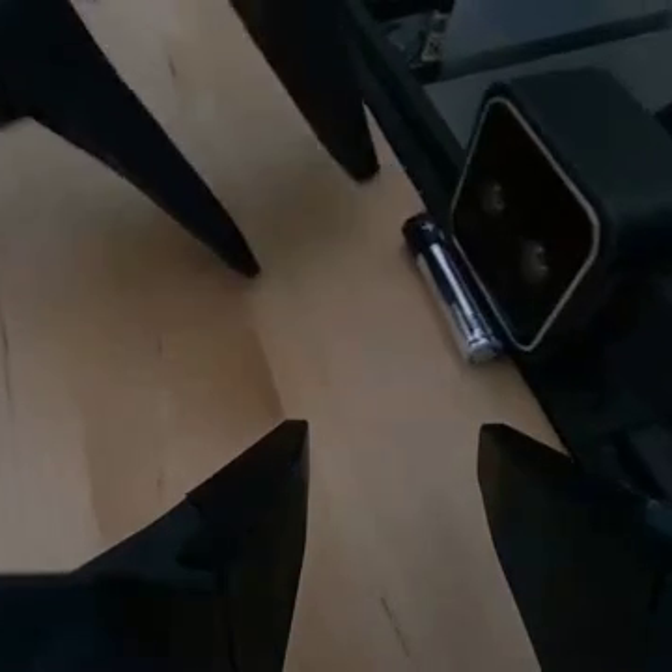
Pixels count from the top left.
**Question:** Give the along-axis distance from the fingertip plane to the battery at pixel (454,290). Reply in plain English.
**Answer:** Along the tool axis, the battery at pixel (454,290) sits beyond the tool tip by 5.2 centimeters.

